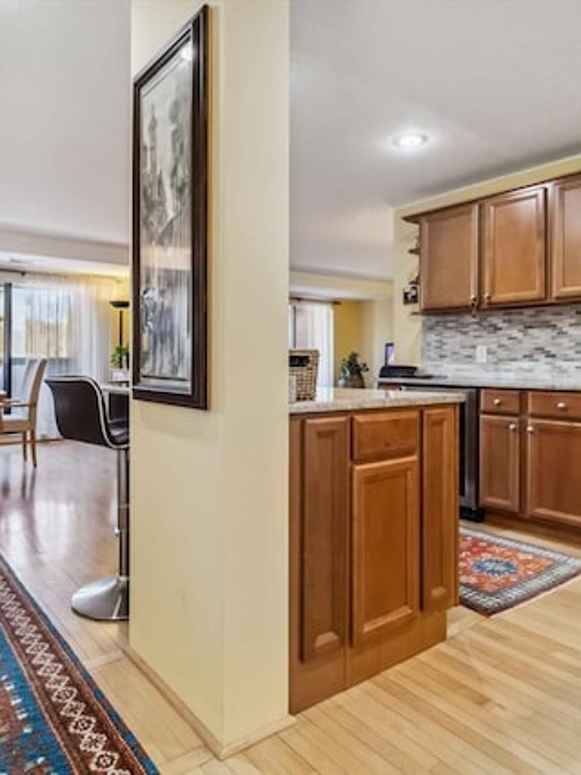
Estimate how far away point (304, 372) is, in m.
1.872
